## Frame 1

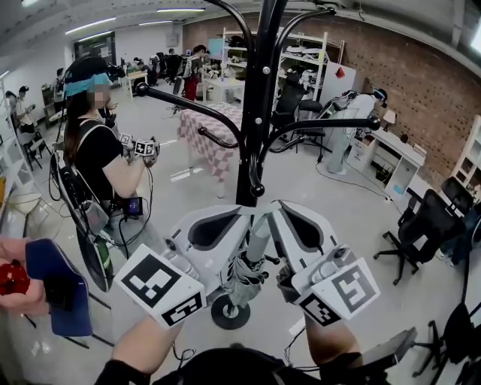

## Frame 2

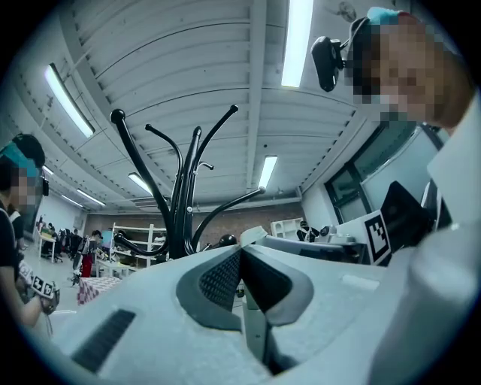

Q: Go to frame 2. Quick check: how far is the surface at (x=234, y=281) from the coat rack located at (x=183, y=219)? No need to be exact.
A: about 16cm
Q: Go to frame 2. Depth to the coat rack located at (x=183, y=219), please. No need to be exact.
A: about 20cm
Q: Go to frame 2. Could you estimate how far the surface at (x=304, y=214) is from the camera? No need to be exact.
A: about 365cm
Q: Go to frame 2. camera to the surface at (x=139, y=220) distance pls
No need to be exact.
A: about 344cm
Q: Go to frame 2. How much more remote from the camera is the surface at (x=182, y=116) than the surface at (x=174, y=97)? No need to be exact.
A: about 24cm
